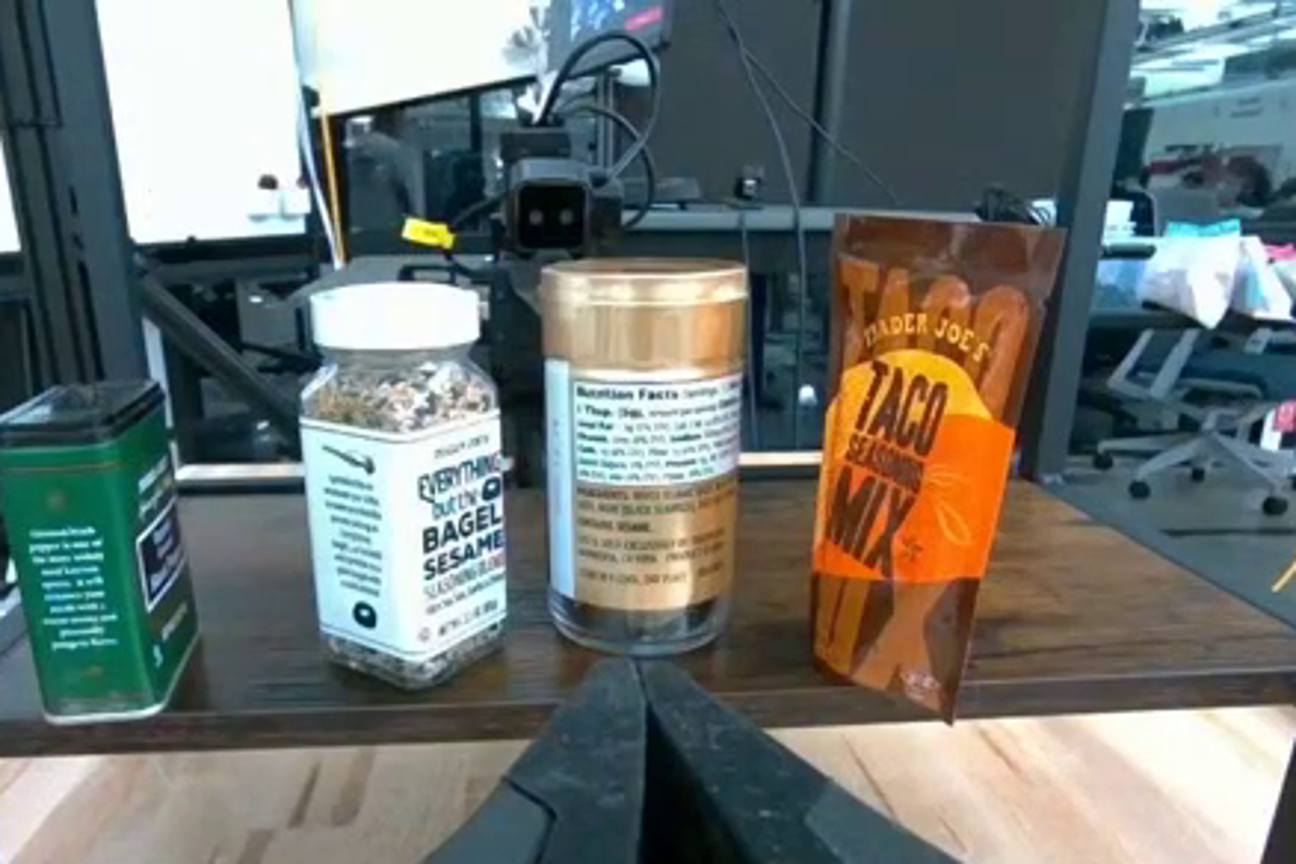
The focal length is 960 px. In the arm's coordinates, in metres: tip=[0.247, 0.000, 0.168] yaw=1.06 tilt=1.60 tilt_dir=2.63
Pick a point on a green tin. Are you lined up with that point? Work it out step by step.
Green tin: pixel (78, 445)
Spot straight below the gripper: below the image
Gap right in the image: about -0.130 m
Gap up in the image: about 0.145 m
Image right, in the arm's axes = (cos(yaw), sin(yaw)) = (cos(1.06), sin(1.06)) = (0.489, 0.872)
Image up, in the arm's axes = (-sin(yaw), cos(yaw)) = (-0.872, 0.489)
Move = gap right * image right + gap up * image up = -0.130 * (0.489, 0.872) + 0.145 * (-0.872, 0.489) = (-0.190, -0.042) m
New position = tip + move = (0.247, 0.000) + (-0.190, -0.042) = (0.057, -0.042) m
Distance to move = sqrt((-0.190)^2 + (-0.042)^2) = 0.195 m
Lined up (within 0.02 m)? 0.195 >= 0.02, so no
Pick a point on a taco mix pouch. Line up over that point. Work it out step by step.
Taco mix pouch: pixel (939, 282)
Spot straight below the gripper: below the image
Gap right in the image: about 0.086 m
Gap up in the image: about 0.142 m
Image right, in the arm's axes = (cos(yaw), sin(yaw)) = (cos(1.06), sin(1.06)) = (0.489, 0.872)
Image up, in the arm's axes = (-sin(yaw), cos(yaw)) = (-0.872, 0.489)
Move = gap right * image right + gap up * image up = 0.086 * (0.489, 0.872) + 0.142 * (-0.872, 0.489) = (-0.082, 0.144) m
New position = tip + move = (0.247, 0.000) + (-0.082, 0.144) = (0.165, 0.144) m
Distance to move = sqrt((-0.082)^2 + 0.144^2) = 0.166 m
Lined up before the move (within 0.02 m)? 0.166 >= 0.02, so no
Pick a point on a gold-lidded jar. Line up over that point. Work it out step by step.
Gold-lidded jar: pixel (643, 315)
Spot straight below the gripper: below the image
Gap right in the image: about 0.016 m
Gap up in the image: about 0.167 m
Image right, in the arm's axes = (cos(yaw), sin(yaw)) = (cos(1.06), sin(1.06)) = (0.489, 0.872)
Image up, in the arm's axes = (-sin(yaw), cos(yaw)) = (-0.872, 0.489)
Move = gap right * image right + gap up * image up = 0.016 * (0.489, 0.872) + 0.167 * (-0.872, 0.489) = (-0.138, 0.096) m
New position = tip + move = (0.247, 0.000) + (-0.138, 0.096) = (0.109, 0.096) m
Distance to move = sqrt((-0.138)^2 + 0.096^2) = 0.168 m
Lined up before the move (within 0.02 m)? 0.168 >= 0.02, so no
